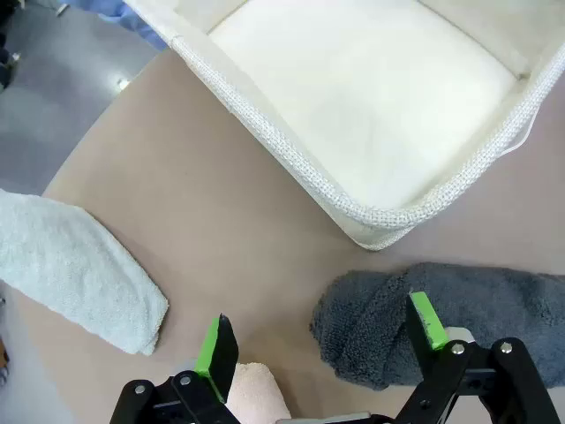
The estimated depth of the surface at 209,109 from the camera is 28 cm.
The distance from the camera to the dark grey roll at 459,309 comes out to 17 cm.
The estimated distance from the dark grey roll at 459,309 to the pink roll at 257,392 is 14 cm.
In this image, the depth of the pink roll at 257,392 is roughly 20 cm.
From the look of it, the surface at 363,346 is 16 cm from the camera.
